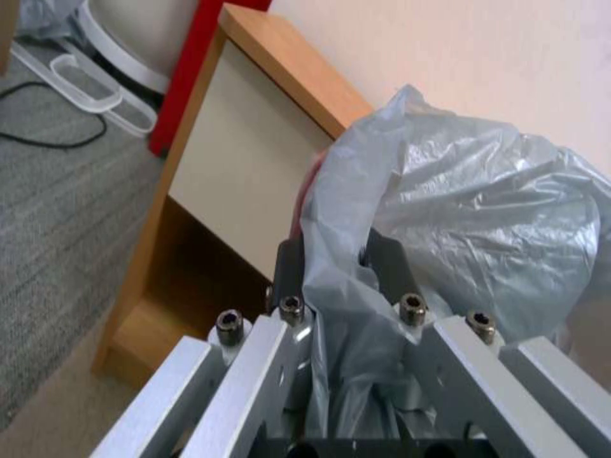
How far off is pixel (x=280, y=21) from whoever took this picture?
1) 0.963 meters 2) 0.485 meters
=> 2
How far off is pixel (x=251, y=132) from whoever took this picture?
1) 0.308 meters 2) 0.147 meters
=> 1
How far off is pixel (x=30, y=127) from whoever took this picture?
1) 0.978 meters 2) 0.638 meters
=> 2
